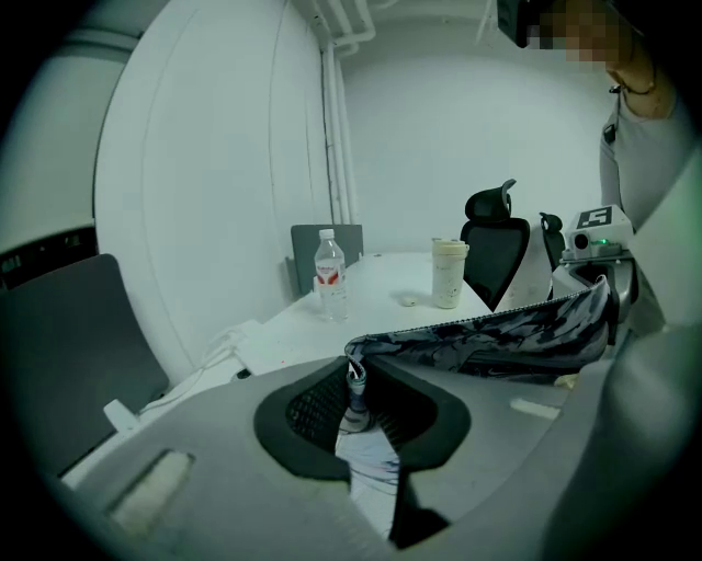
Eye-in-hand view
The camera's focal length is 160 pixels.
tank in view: false
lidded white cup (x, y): (448, 271)
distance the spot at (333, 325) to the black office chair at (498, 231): 67 cm
